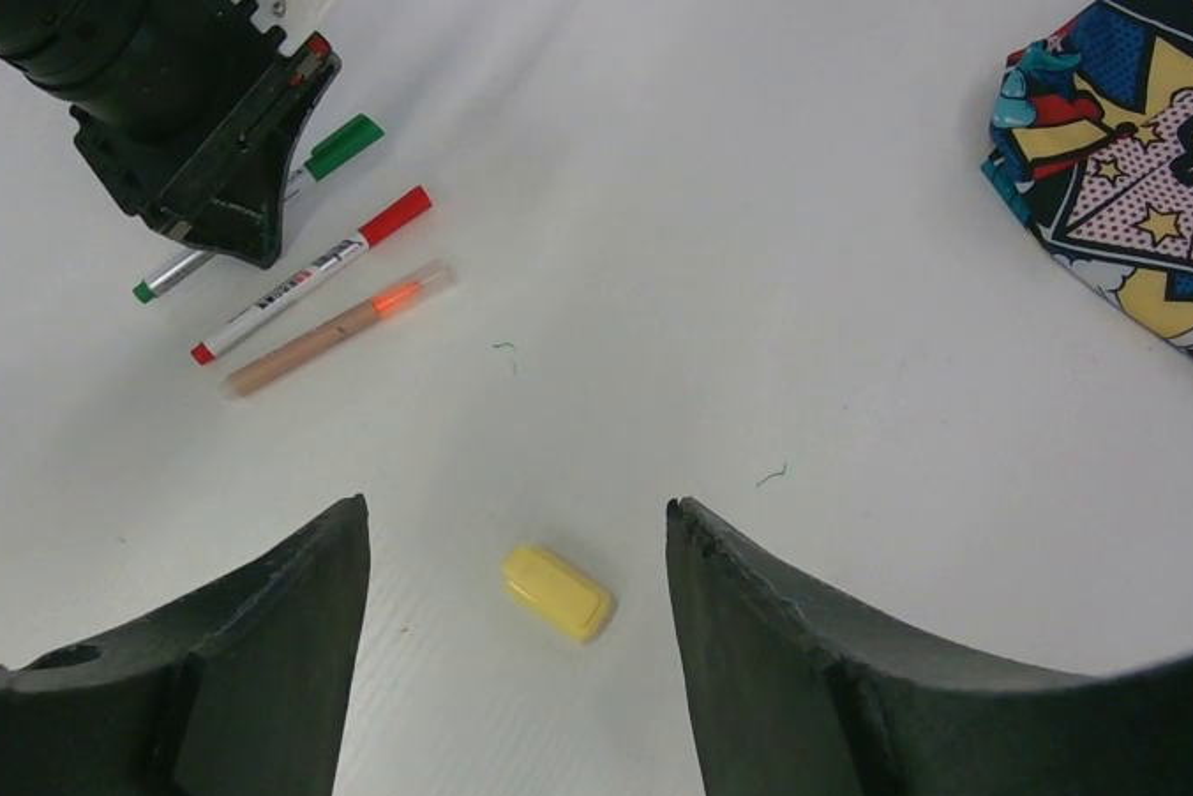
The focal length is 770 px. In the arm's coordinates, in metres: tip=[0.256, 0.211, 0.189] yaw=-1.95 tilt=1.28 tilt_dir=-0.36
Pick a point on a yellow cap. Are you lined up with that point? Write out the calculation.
Yellow cap: at (551, 586)
Where the gripper would land if lowered vertically: (537, 633)
Gap right in the picture ≈ 0.006 m
Gap up in the picture ≈ 0.017 m
Picture right, in the arm's axes = (cos(yaw), sin(yaw)) = (cos(-1.95), sin(-1.95)) = (-0.370, -0.929)
Picture up, in the arm's axes = (-sin(yaw), cos(yaw)) = (0.929, -0.370)
Move = gap right × picture right + gap up × picture up = 0.006 × (-0.370, -0.929) + 0.017 × (0.929, -0.370) = (0.014, -0.012) m
Goal = tip + move = (0.256, 0.211) + (0.014, -0.012) = (0.270, 0.199) m
Distance to move = √(0.014² + (-0.012)²) = 0.018 m
Lined up (within 0.02 m)? 0.018 < 0.02, so yes
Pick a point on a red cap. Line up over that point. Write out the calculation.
Red cap: at (415, 203)
Where the gripper would land if lowered vertically: (537, 633)
Gap right in the picture ≈ -0.060 m
Gap up in the picture ≈ 0.208 m
Picture right, in the arm's axes = (cos(yaw), sin(yaw)) = (cos(-1.95), sin(-1.95)) = (-0.370, -0.929)
Picture up, in the arm's axes = (-sin(yaw), cos(yaw)) = (0.929, -0.370)
Move = gap right × picture right + gap up × picture up = -0.060 × (-0.370, -0.929) + 0.208 × (0.929, -0.370) = (0.215, -0.021) m
Goal = tip + move = (0.256, 0.211) + (0.215, -0.021) = (0.471, 0.190) m
Distance to move = √(0.215² + (-0.021)²) = 0.216 m
Lined up before moving (within 0.02 m)? 0.216 ≥ 0.02, so no
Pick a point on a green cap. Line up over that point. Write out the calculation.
Green cap: at (359, 133)
Where the gripper would land if lowered vertically: (537, 633)
Gap right in the picture ≈ -0.091 m
Gap up in the picture ≈ 0.249 m
Picture right, in the arm's axes = (cos(yaw), sin(yaw)) = (cos(-1.95), sin(-1.95)) = (-0.370, -0.929)
Picture up, in the arm's axes = (-sin(yaw), cos(yaw)) = (0.929, -0.370)
Move = gap right × picture right + gap up × picture up = -0.091 × (-0.370, -0.929) + 0.249 × (0.929, -0.370) = (0.265, -0.008) m
Goal = tip + move = (0.256, 0.211) + (0.265, -0.008) = (0.521, 0.203) m
Distance to move = √(0.265² + (-0.008)²) = 0.265 m
Lined up before moving (within 0.02 m)? 0.265 ≥ 0.02, so no
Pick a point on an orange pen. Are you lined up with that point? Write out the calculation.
Orange pen: at (431, 277)
Where the gripper would land if lowered vertically: (537, 633)
Gap right in the picture ≈ -0.050 m
Gap up in the picture ≈ 0.164 m
Picture right, in the arm's axes = (cos(yaw), sin(yaw)) = (cos(-1.95), sin(-1.95)) = (-0.370, -0.929)
Picture up, in the arm's axes = (-sin(yaw), cos(yaw)) = (0.929, -0.370)
Move = gap right × picture right + gap up × picture up = -0.050 × (-0.370, -0.929) + 0.164 × (0.929, -0.370) = (0.171, -0.014) m
Goal = tip + move = (0.256, 0.211) + (0.171, -0.014) = (0.427, 0.197) m
Distance to move = √(0.171² + (-0.014)²) = 0.172 m
Lined up (within 0.02 m)? 0.172 ≥ 0.02, so no
